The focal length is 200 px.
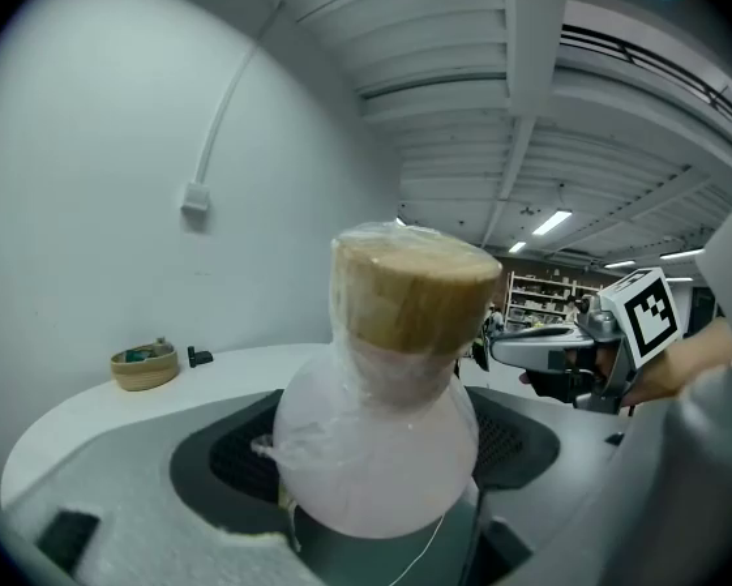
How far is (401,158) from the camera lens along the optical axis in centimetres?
211.9

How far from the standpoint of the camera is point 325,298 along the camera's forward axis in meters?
1.308

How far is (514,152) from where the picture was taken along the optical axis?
1.300 meters

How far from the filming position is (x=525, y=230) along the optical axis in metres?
3.489

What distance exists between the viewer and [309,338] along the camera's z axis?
3.973 ft

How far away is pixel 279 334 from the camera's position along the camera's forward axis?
0.996 meters

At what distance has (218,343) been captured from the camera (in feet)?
2.294

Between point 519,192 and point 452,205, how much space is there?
115.7cm

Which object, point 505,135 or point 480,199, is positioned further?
point 480,199

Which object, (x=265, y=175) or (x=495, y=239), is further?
(x=495, y=239)

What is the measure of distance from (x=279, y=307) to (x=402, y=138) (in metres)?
2.092

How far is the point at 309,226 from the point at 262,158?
438 mm

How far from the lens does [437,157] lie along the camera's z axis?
6.533ft

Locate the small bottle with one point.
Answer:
(373, 439)

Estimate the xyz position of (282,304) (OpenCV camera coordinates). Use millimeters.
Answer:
(-439, 61, 995)

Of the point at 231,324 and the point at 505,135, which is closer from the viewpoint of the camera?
the point at 231,324

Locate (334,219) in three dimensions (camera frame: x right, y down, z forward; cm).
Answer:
(-21.0, -48.8, 126.6)

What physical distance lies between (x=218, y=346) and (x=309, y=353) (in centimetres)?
39.3
